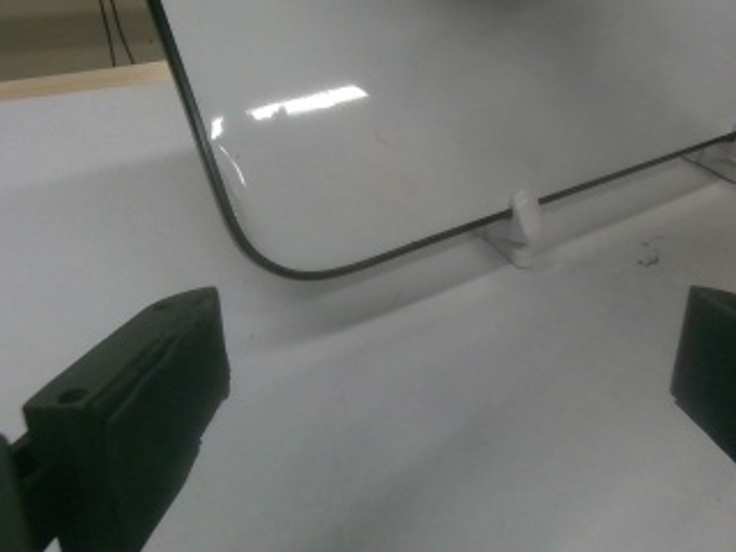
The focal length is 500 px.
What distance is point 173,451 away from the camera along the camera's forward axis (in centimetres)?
7.6

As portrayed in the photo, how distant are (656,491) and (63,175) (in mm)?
305

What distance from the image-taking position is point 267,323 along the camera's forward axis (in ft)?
0.668

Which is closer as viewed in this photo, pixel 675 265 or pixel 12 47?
pixel 675 265

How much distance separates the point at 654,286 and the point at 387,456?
14.9cm

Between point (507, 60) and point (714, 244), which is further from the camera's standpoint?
point (714, 244)

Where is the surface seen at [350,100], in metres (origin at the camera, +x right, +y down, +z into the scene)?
(-0.006, -0.066, 0.189)

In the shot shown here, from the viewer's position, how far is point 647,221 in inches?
10.10

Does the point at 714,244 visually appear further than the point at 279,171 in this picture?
Yes

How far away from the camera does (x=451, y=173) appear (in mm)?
204

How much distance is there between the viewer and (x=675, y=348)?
196 mm

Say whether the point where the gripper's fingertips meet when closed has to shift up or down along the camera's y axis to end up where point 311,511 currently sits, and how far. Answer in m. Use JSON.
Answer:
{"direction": "down", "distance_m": 0.063}

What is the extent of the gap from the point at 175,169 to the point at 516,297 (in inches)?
7.64

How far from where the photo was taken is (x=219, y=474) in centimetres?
15.9

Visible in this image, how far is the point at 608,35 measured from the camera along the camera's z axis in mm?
235

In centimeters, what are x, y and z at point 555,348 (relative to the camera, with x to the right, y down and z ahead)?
(7.5, 2.9, 19.5)

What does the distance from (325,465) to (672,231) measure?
0.696 ft

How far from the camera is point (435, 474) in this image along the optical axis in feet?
0.522

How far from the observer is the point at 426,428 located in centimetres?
17.0

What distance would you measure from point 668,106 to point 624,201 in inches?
2.07

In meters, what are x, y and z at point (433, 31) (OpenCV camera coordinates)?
(0.027, -0.100, 0.201)

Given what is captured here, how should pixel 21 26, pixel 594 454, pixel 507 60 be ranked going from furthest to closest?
pixel 21 26, pixel 507 60, pixel 594 454

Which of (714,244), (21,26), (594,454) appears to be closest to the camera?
(594,454)

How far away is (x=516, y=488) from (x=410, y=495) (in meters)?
0.034

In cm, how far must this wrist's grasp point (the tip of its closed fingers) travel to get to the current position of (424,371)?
8.0

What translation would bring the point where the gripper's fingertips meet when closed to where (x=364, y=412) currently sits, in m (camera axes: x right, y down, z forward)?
(-0.018, 0.040, 0.062)

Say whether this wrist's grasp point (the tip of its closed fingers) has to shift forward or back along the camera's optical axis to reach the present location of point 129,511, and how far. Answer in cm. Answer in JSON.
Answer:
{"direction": "back", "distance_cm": 4.7}
